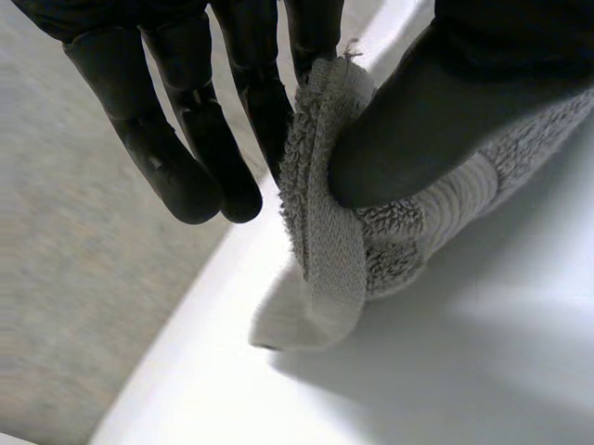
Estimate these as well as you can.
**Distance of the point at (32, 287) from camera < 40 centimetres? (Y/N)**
N.

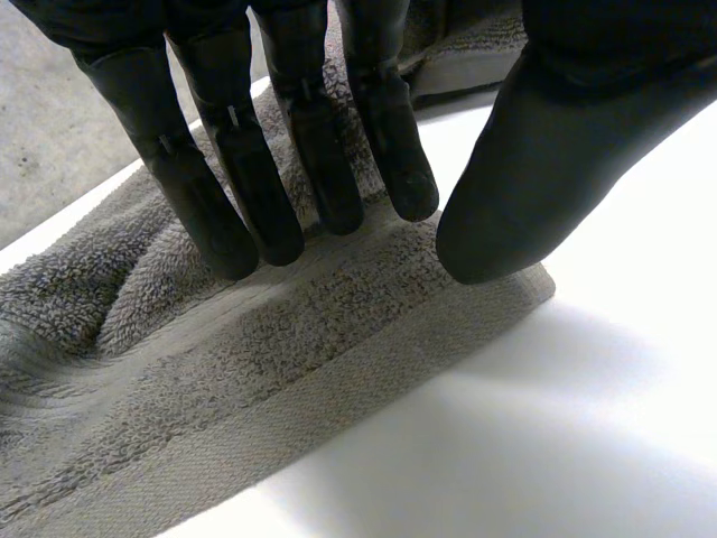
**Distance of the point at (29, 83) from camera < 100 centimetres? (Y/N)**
Y.

